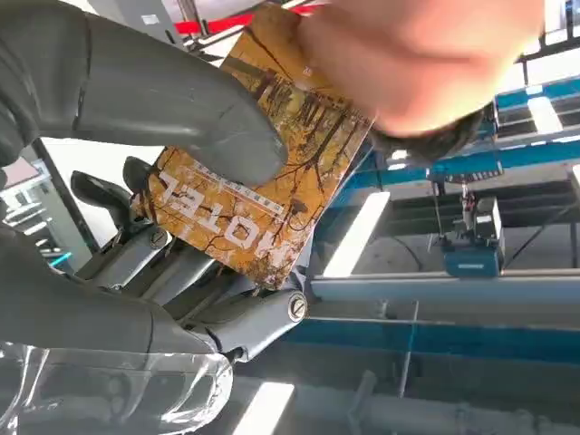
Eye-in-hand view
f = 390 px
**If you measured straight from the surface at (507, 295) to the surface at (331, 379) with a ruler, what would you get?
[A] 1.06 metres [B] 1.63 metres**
A

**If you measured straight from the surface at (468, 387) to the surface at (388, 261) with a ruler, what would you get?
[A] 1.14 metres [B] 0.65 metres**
A

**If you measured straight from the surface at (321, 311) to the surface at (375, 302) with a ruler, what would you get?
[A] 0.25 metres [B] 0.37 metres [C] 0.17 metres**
B

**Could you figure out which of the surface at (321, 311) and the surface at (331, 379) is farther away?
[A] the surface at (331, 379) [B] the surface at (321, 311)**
B

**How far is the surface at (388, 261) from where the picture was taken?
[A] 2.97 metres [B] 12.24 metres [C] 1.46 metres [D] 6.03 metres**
A

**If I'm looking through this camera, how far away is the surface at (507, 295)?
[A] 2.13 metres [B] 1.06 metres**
A

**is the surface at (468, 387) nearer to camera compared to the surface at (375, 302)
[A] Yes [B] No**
A

